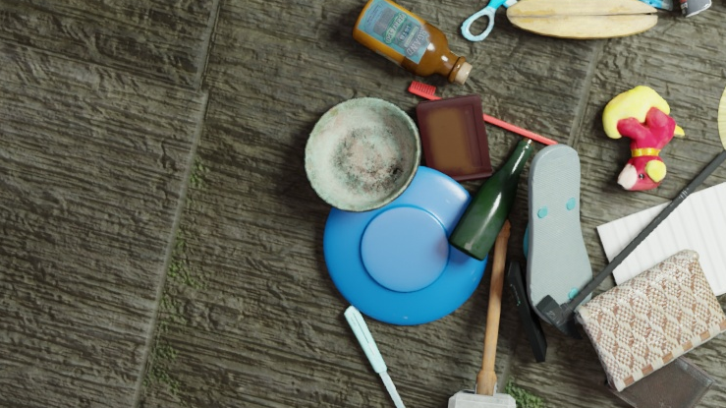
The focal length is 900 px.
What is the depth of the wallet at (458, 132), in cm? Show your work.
Opposite edges: (447, 98), (461, 181)
True size across the line of sight ≈ 11.3 cm
Size in pixels = sqrt((461 - 447)^2 + (181 - 98)^2) = 84 px
Depth = focal length * true size / size in pixels = 900 * 11.3 / 84 = 121.1 cm
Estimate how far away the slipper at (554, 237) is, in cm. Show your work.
Opposite edges: (554, 144), (560, 304)
True size across the line of sight ≈ 21.0 cm
Size in pixels = sqrt((560 - 554)^2 + (304 - 144)^2) = 160 px
Depth = focal length * true size / size in pixels = 900 * 21.0 / 160 = 118.1 cm
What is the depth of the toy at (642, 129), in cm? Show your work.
Opposite edges: (643, 85), (643, 191)
True size across the line of sight ≈ 13.9 cm
Size in pixels = 191 - 85 = 106 px
Depth = focal length * true size / size in pixels = 900 * 13.9 / 106 = 118.0 cm
